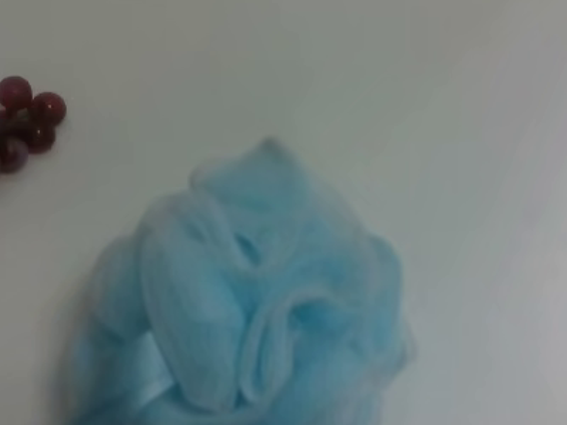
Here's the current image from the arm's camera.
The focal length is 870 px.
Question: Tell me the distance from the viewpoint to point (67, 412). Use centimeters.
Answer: 38.1 centimeters

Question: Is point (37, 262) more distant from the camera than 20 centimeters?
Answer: Yes

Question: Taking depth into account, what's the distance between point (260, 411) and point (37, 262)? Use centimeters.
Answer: 18.3 centimeters

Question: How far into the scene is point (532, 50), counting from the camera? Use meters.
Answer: 0.498 meters

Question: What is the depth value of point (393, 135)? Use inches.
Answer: 18.3 inches

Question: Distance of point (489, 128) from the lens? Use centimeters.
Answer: 46.6 centimeters

